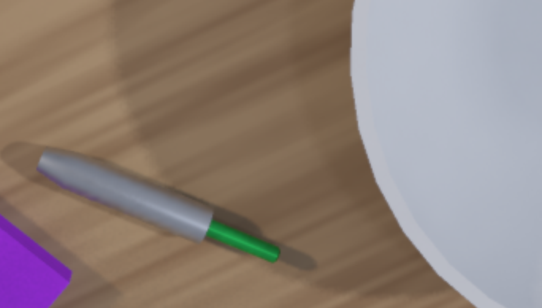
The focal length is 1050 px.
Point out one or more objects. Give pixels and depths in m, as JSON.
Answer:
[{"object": "plug", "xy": [145, 200], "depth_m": 0.233}]

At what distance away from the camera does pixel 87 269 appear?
0.244m

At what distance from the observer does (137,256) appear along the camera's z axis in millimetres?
244

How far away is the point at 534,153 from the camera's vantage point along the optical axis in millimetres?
246

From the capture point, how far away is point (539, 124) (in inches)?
9.63

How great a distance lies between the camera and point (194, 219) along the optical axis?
9.26 inches

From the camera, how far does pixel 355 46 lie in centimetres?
20.3
